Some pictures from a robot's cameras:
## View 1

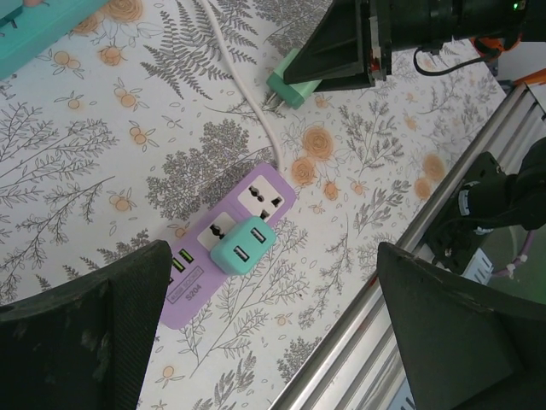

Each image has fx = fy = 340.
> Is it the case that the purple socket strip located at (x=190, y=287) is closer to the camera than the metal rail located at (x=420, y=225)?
yep
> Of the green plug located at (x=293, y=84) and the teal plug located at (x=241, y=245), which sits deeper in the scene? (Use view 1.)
the green plug
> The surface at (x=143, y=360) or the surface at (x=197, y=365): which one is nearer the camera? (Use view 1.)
the surface at (x=143, y=360)
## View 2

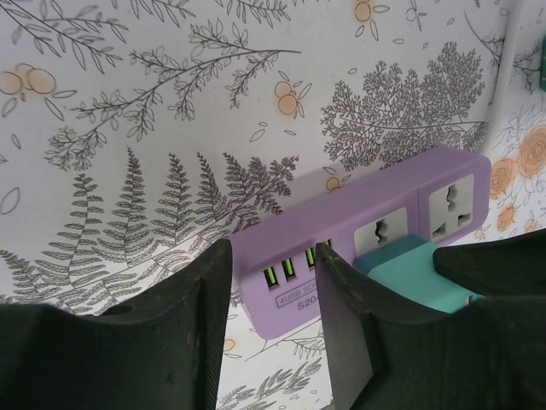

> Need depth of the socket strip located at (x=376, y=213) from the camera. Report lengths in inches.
6.7 inches
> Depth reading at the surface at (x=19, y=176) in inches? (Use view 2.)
5.3 inches
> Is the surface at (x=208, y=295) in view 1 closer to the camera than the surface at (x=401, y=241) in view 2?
nope
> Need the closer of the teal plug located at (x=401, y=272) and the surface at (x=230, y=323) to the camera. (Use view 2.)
the teal plug located at (x=401, y=272)
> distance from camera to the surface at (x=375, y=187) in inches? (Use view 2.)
7.3 inches
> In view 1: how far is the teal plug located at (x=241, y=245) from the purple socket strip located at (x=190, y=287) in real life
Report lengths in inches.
2.4 inches
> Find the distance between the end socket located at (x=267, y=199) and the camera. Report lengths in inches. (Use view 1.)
11.8 inches
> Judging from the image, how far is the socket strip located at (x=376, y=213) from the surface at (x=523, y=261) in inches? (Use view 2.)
2.5 inches
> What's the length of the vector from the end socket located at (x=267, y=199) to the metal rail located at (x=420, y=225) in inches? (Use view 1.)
8.8 inches
